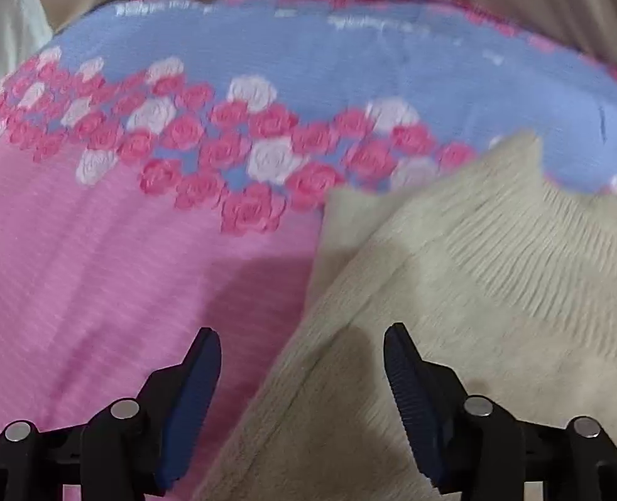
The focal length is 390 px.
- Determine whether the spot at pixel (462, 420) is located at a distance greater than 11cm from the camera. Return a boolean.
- False
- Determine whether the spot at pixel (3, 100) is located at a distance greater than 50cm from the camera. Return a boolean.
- False
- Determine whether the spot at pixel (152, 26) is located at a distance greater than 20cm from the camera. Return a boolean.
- True
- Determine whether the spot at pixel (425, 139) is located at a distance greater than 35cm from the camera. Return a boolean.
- False
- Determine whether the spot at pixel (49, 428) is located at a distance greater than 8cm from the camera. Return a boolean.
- True
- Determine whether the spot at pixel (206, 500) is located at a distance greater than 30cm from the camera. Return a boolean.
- False
